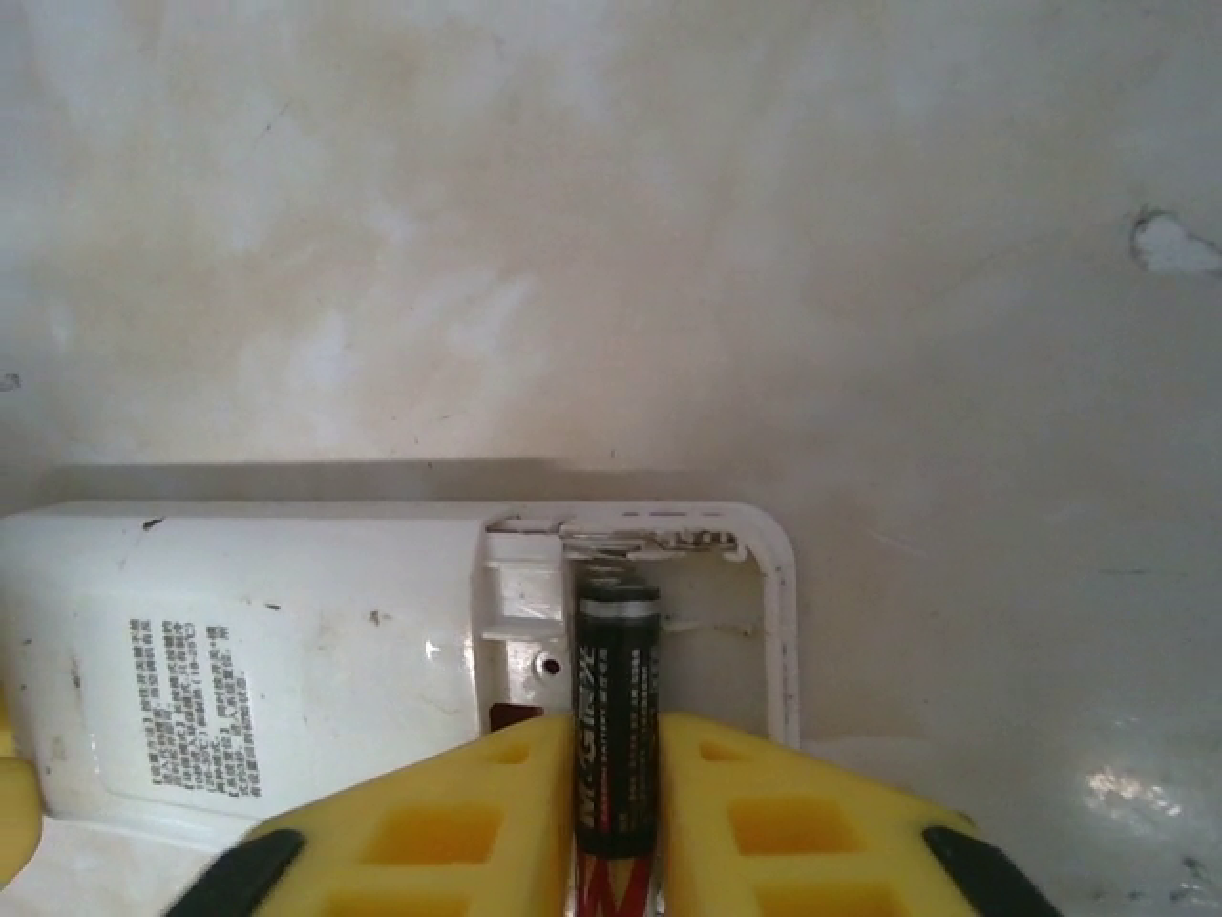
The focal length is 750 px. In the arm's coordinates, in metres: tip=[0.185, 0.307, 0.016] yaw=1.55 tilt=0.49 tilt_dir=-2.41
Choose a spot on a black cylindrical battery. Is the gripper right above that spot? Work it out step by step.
Black cylindrical battery: at (617, 621)
Spot straight below the gripper: (616, 750)
Error right in the image ≈ 0.002 m
Error up in the image ≈ 0.018 m
Image right, in the arm's axes = (cos(yaw), sin(yaw)) = (cos(1.55), sin(1.55)) = (0.021, 1.000)
Image up, in the arm's axes = (-sin(yaw), cos(yaw)) = (-1.000, 0.021)
Move = error right * image right + error up * image up = 0.002 * (0.021, 1.000) + 0.018 * (-1.000, 0.021) = (-0.018, 0.002) m
Target = tip + move = (0.185, 0.307) + (-0.018, 0.002) = (0.167, 0.309) m
Distance to move = sqrt((-0.018)^2 + 0.002^2) = 0.018 m
Lined up (within 0.02 m)? 0.018 < 0.02, so yes
